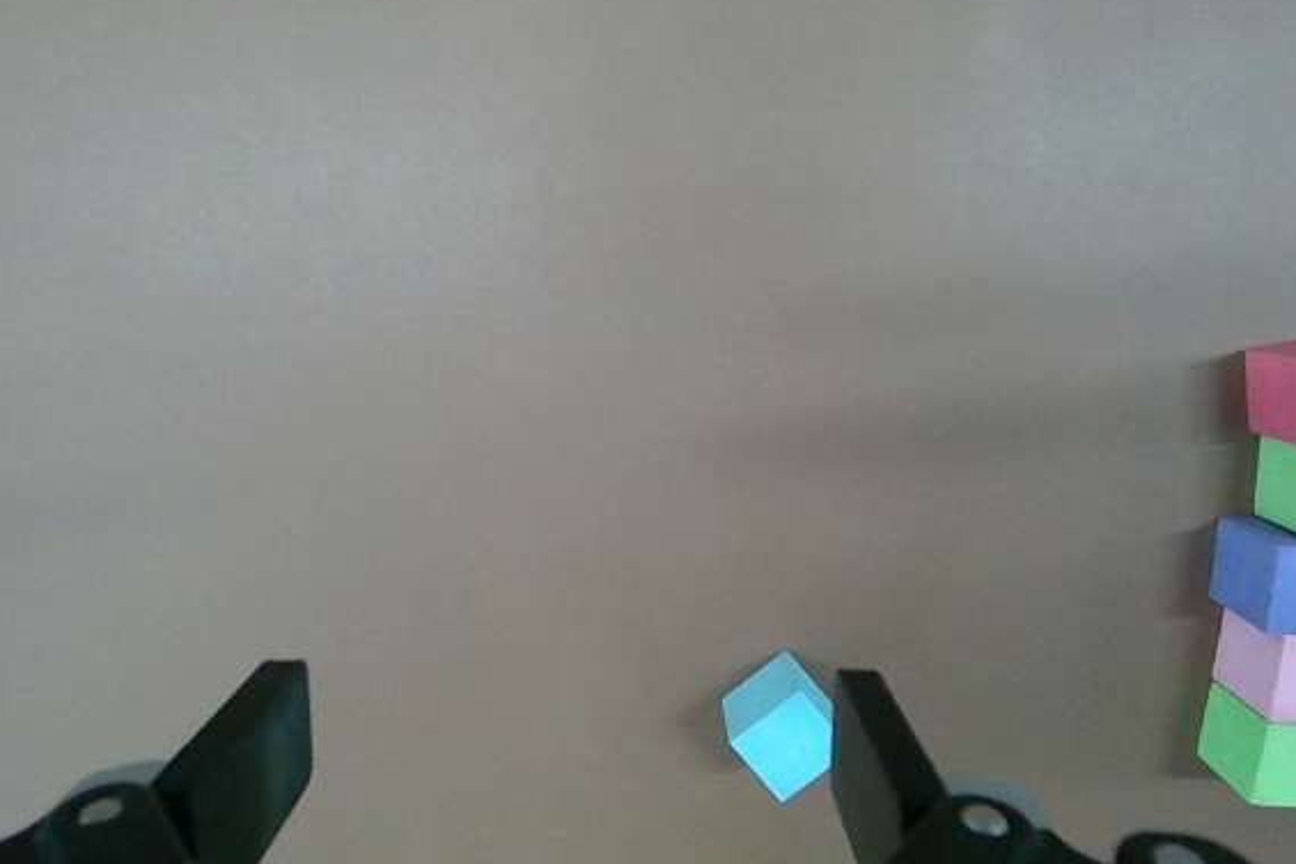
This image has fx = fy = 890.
### Any idea how wide the light blue cube is? In m, please.
0.070

### depth from camera for the blue-purple block @ (1292, 585)
In m, please.
0.576

### Where along the depth axis is the green block @ (1276, 764), counting from the camera? In m, please.
0.599

### Estimate the distance between the camera and the light blue cube. In m, please.
0.598

